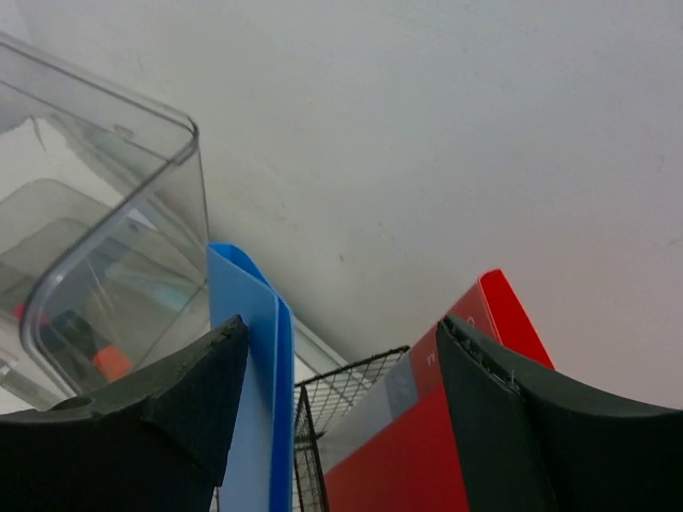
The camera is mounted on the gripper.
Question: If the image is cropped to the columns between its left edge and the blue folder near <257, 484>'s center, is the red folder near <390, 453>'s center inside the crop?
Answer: no

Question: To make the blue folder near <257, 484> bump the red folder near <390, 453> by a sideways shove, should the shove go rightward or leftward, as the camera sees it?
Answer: rightward

